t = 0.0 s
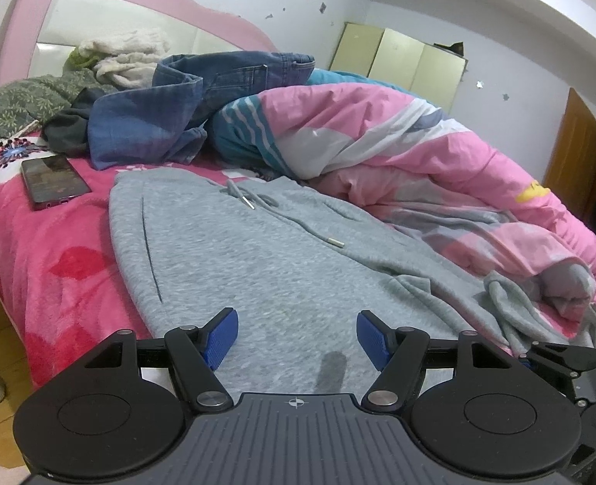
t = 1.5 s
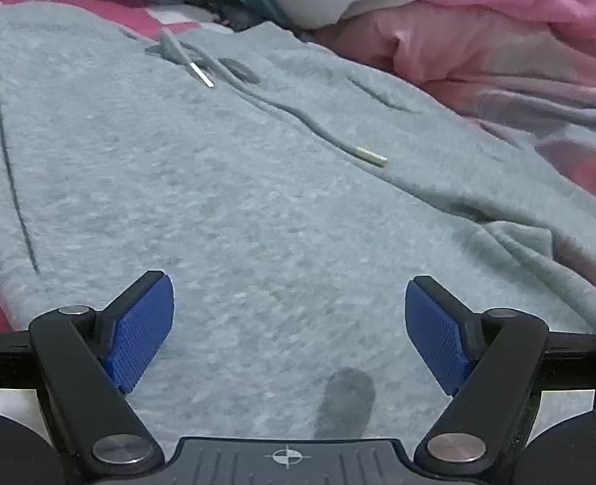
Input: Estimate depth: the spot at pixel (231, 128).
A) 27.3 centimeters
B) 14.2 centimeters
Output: A
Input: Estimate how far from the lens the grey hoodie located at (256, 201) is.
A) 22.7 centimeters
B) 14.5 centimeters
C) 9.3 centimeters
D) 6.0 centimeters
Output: A
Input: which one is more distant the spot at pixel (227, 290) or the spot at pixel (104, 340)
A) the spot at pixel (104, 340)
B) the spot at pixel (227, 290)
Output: B
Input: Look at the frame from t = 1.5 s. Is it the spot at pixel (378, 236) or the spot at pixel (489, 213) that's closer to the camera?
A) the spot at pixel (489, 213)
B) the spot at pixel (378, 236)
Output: B
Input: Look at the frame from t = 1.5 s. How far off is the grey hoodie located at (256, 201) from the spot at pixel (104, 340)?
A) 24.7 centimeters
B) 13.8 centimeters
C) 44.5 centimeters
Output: B
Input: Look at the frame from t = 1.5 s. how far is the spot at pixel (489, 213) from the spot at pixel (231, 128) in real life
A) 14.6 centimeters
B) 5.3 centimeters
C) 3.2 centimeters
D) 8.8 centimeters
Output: A
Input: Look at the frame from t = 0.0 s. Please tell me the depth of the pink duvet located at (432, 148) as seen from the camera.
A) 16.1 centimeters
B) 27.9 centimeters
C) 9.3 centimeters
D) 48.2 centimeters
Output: D
